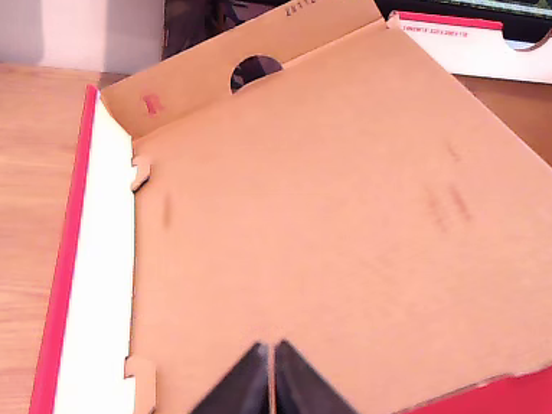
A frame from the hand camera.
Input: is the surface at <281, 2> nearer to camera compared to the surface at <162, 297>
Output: no
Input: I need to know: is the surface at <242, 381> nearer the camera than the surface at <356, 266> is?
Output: yes
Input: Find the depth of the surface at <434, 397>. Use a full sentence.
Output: The surface at <434, 397> sits 7.8 inches from the camera.
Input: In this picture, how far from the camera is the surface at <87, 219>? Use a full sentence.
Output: Along the camera's viewing axis, the surface at <87, 219> is 12.8 inches out.
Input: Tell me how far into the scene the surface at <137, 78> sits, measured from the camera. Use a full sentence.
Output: From where the picture was taken, the surface at <137, 78> is about 18.5 inches away.
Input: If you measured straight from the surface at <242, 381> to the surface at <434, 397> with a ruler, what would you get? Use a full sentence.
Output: The real-world distance between the surface at <242, 381> and the surface at <434, 397> is approximately 4.2 inches.
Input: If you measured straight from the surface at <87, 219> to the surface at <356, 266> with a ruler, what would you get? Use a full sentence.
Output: The surface at <356, 266> lies at a distance from the surface at <87, 219> of about 5.6 inches.
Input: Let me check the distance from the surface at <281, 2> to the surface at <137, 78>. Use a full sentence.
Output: Going straight from the surface at <281, 2> to the surface at <137, 78> covers 4.6 inches.
